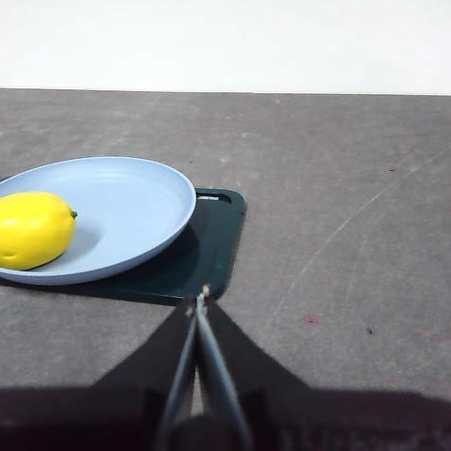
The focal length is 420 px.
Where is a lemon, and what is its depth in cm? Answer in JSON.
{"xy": [22, 230], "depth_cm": 30.1}
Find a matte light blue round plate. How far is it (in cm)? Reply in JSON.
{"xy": [134, 204], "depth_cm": 40.0}
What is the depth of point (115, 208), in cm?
39.7
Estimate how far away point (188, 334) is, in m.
0.101
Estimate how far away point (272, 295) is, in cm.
30.9
